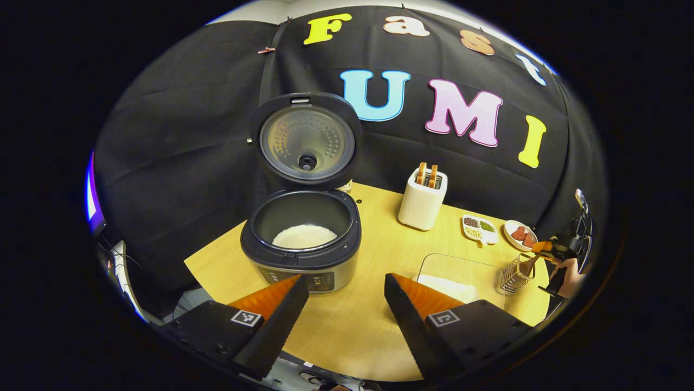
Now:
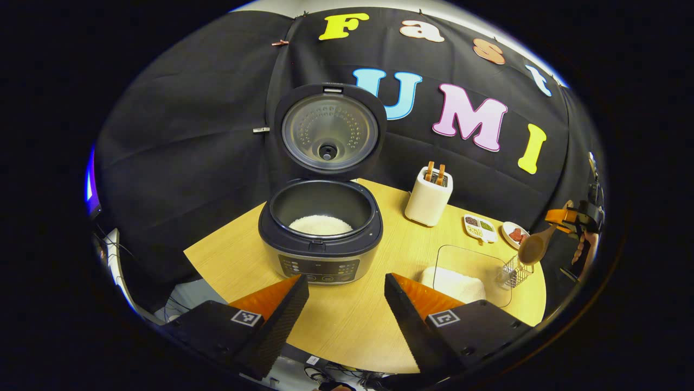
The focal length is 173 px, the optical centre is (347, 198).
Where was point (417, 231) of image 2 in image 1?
[411, 236]
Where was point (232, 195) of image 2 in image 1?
[231, 205]
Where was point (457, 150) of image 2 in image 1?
[453, 147]
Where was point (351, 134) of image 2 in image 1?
[329, 142]
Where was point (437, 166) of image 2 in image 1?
[429, 167]
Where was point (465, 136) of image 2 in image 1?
[460, 132]
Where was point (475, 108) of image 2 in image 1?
[468, 103]
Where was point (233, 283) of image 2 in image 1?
[227, 289]
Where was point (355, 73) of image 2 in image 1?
[342, 75]
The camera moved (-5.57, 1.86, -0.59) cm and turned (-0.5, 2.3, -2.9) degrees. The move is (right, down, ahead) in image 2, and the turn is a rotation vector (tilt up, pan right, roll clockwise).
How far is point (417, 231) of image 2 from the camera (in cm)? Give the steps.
Same point in image 1: (411, 236)
Lens distortion: too large to triangulate
Depth: about 52.6 cm
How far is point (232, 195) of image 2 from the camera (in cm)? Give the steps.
Same point in image 1: (231, 205)
Lens distortion: too large to triangulate
Depth: about 80.8 cm
